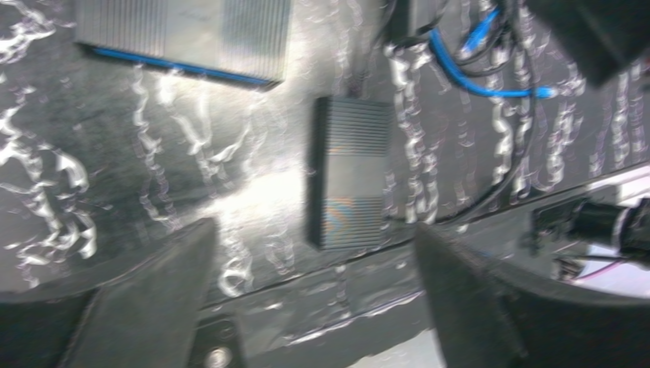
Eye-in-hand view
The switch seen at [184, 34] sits 232 mm from the camera.
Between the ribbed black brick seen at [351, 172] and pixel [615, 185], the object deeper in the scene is pixel [615, 185].
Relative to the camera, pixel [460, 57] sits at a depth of 364 mm.
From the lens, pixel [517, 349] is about 72 mm away.
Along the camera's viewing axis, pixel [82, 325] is 65 mm out.
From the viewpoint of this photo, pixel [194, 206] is 275 mm away.
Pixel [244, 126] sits 282 mm from the camera.
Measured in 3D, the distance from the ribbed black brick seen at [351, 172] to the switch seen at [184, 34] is 170 mm.
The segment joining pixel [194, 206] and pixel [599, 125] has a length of 574 mm.
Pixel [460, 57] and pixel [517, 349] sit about 361 mm from each other.
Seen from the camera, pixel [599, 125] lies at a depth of 488 mm.
